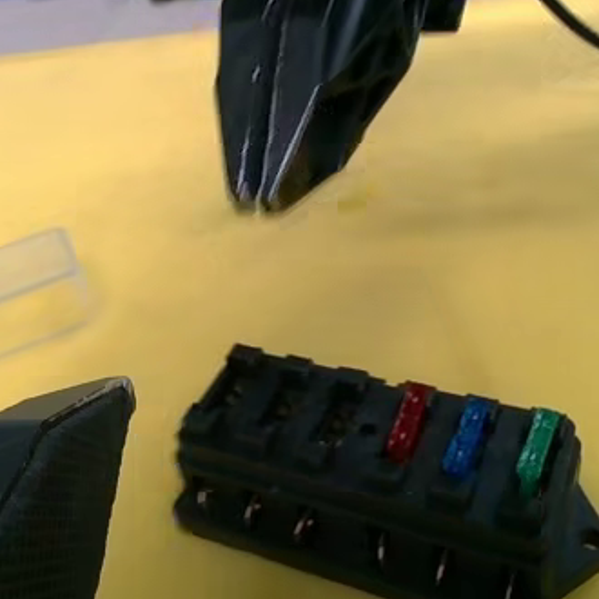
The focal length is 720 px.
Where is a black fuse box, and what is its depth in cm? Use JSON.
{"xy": [440, 501], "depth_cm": 14.4}
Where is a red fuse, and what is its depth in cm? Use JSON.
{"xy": [407, 423], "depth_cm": 15.6}
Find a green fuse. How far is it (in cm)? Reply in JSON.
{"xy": [532, 460], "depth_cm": 14.1}
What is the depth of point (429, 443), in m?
0.157
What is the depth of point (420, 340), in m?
0.216
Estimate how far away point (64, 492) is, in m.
0.077
